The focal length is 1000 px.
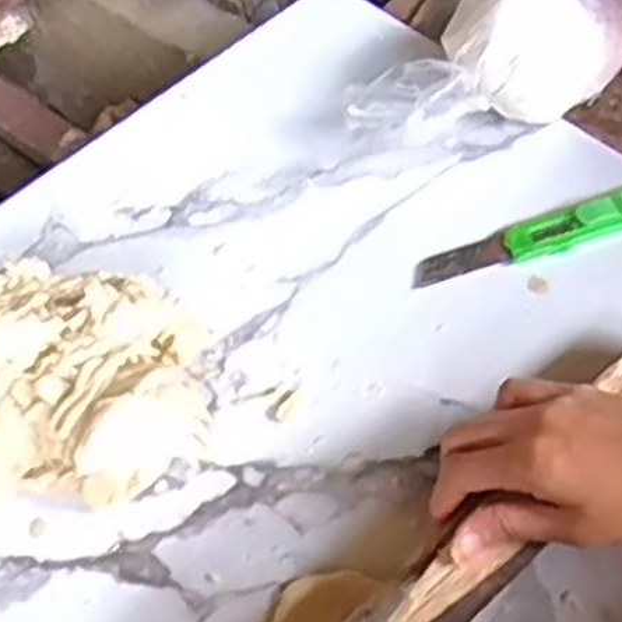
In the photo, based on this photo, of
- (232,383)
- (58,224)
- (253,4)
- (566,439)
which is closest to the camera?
(566,439)

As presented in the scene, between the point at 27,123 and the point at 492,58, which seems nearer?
the point at 492,58

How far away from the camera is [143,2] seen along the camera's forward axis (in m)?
1.048

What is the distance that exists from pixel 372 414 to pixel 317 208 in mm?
141

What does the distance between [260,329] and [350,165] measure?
0.123 meters

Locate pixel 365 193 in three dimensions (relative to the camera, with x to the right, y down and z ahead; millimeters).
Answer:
(32, -69, 582)

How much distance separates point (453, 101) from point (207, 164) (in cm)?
15.4

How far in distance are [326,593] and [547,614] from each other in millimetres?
98

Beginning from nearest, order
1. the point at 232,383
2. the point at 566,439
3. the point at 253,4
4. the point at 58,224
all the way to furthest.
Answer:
the point at 566,439 → the point at 232,383 → the point at 58,224 → the point at 253,4

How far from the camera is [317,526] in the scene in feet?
1.544

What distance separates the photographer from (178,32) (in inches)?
40.60

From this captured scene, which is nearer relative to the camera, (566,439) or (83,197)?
(566,439)

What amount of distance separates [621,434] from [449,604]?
0.324 feet

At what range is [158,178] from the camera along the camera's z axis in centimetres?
61.2

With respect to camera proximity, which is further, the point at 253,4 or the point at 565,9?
the point at 253,4

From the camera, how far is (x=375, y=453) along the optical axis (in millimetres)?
487

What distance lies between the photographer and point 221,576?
0.464 metres

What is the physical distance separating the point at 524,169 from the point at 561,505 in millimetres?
253

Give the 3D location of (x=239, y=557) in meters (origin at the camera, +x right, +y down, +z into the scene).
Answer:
(-0.033, 0.114, 0.468)

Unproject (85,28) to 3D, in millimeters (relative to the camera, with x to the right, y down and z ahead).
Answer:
(-247, -312, 1121)

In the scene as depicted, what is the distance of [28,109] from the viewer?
1127mm

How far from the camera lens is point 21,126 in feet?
3.654

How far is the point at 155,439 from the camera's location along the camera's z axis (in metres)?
0.466
